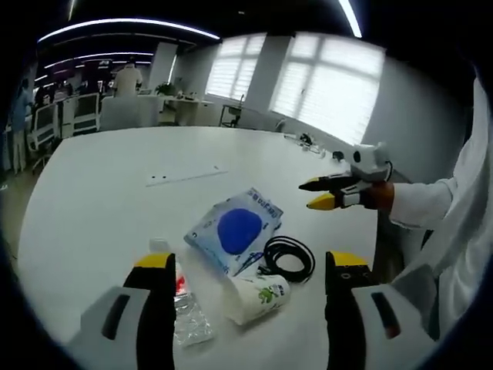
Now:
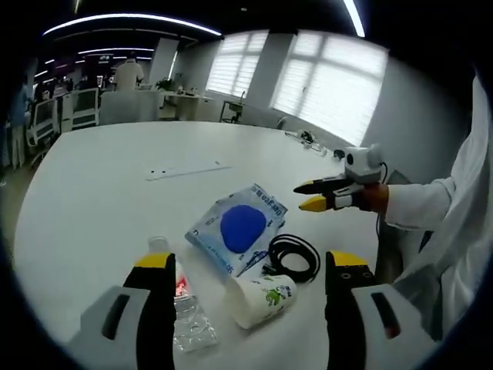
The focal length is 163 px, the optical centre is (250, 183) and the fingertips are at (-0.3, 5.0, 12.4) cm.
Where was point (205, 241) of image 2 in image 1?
[203, 243]
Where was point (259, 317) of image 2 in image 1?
[253, 315]
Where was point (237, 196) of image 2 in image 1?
[234, 200]
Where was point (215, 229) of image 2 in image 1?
[212, 231]
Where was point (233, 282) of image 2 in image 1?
[229, 281]
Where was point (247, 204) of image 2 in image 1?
[244, 208]
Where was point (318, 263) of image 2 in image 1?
[313, 263]
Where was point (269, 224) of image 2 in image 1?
[265, 227]
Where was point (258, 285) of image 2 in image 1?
[252, 284]
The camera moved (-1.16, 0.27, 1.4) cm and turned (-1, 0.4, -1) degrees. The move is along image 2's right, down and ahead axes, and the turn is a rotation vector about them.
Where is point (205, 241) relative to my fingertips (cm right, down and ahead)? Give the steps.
Match in image 1: (203, 243)
Lens distortion: small
Corrected for the turn = (203, 243) rotated by (1, -0.4, 1) degrees = (201, 239)
Parallax in x = 201 - 205 = -4 px, too small to triangulate
Depth: about 24.0 cm
Right of the camera: about -7.2 cm
Down from the camera: about 9.1 cm
Offset = (right, down, depth) - fingertips = (-7.2, 9.1, 24.0) - (-0.3, 5.0, 12.4) = (-6.9, 4.1, 11.6) cm
Between the fingers? no
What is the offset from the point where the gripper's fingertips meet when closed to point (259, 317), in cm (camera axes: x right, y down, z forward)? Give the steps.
Match in image 1: (253, 315)
Lens distortion: too large to triangulate
Depth: about 14.4 cm
Right of the camera: about 1.1 cm
Down from the camera: about 15.9 cm
Offset = (right, down, depth) - fingertips = (1.1, 15.9, 14.4) - (-0.3, 5.0, 12.4) = (1.4, 10.9, 2.0) cm
Between the fingers? no
